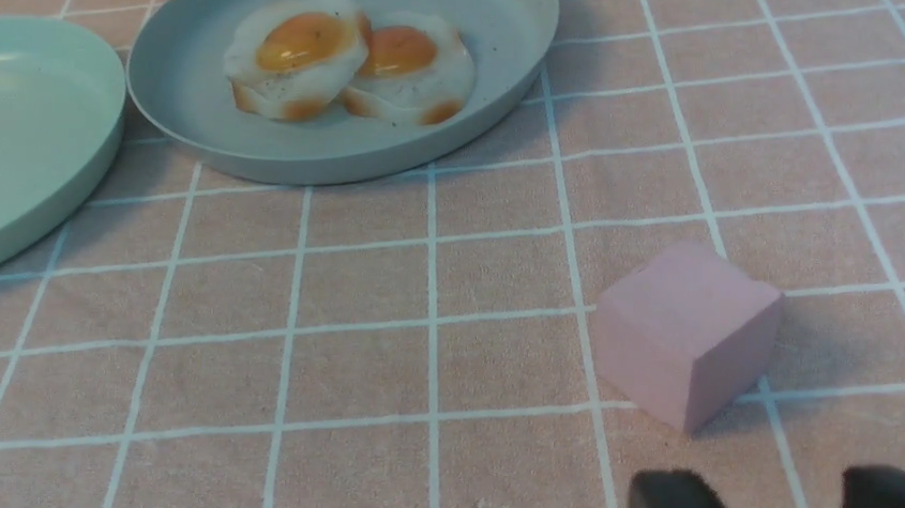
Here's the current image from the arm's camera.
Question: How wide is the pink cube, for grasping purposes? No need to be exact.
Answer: 5 cm wide.

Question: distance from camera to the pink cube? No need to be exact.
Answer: I'd estimate 26 cm.

